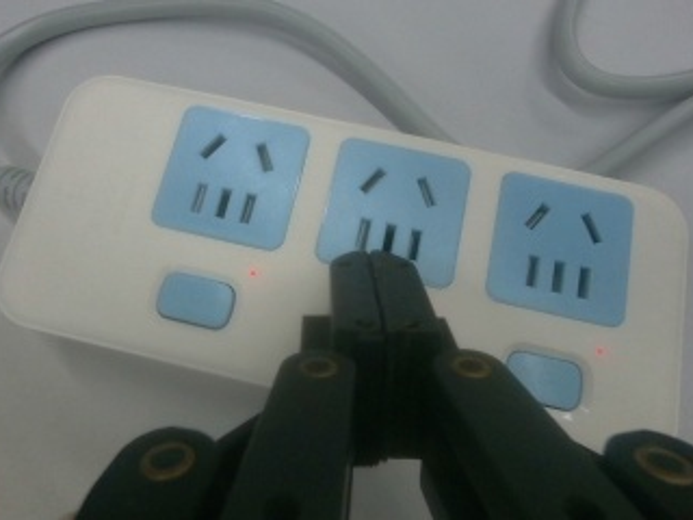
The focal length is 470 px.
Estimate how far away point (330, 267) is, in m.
0.113
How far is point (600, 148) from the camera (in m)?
0.155
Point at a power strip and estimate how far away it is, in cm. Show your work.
Location: (204, 196)
Edge pixels: (28, 197), (681, 330)
Apparent size = sqrt((681 - 28)^2 + (330 - 197)^2) = 666 px
Real size ≈ 16.5 cm
Distance from the camera = focal length * real size / apparent size = 470 * 16.5 / 666 = 11.6 cm
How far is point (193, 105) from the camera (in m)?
0.125
